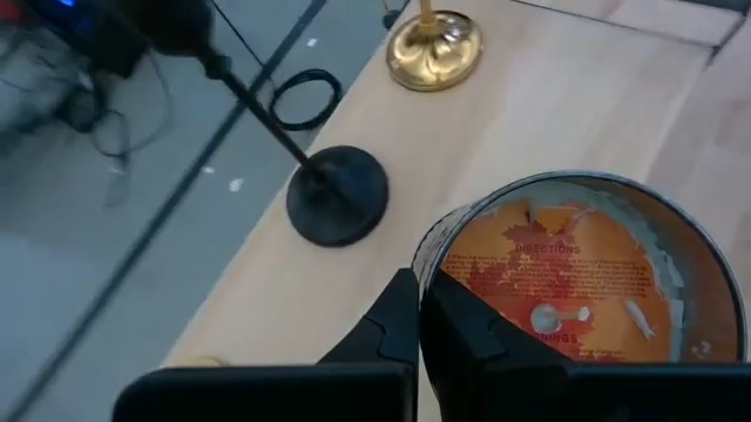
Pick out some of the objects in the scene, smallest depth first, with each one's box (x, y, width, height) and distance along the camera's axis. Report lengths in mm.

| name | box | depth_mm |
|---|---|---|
| black candle holder | [115, 0, 273, 247] | 229 |
| gold candlestick | [386, 0, 96, 91] | 256 |
| coiled black cable | [211, 0, 133, 131] | 1561 |

